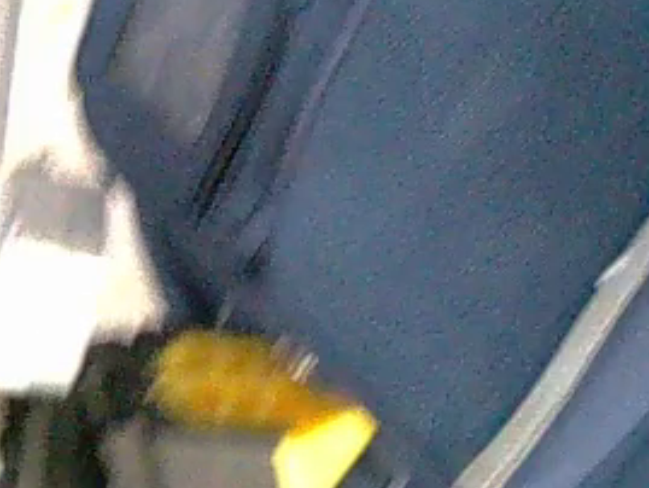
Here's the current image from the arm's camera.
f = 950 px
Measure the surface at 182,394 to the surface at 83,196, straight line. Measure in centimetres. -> 6.2 centimetres
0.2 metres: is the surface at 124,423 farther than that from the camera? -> Yes
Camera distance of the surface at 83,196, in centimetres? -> 24.5 centimetres or so.
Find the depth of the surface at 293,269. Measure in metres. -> Looks like 0.252 metres.
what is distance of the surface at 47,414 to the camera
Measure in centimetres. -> The camera is 25.6 centimetres from the surface at 47,414.
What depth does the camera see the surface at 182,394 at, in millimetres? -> Roughly 268 millimetres from the viewpoint.
